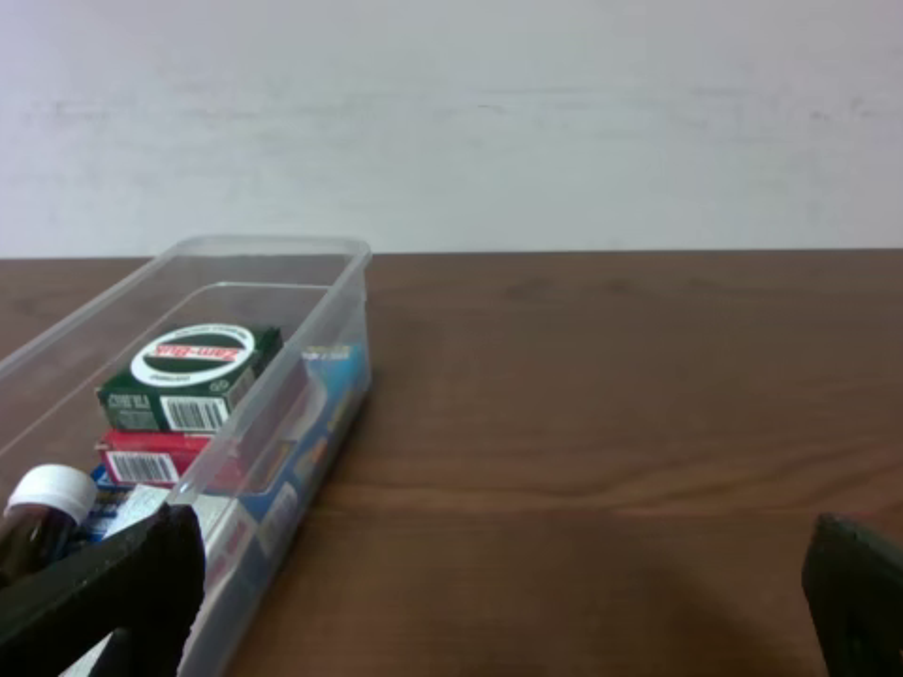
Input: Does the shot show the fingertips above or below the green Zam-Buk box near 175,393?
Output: The fingertips appear below the green Zam-Buk box near 175,393 in the shot.
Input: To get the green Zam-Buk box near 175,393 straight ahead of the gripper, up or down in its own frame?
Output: It's down.
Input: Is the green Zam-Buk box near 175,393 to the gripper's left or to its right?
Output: Left, no doubt.
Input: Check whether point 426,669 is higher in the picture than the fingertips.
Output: No.
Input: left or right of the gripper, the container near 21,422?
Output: The container near 21,422? left.
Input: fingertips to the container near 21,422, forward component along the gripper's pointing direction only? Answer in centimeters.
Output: Still 16.1 cm.
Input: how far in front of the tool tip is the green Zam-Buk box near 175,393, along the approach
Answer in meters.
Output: Approximately 0.161 m.
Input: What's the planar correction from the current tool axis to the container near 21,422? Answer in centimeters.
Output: Go 22.1 cm left and 7.9 cm down.
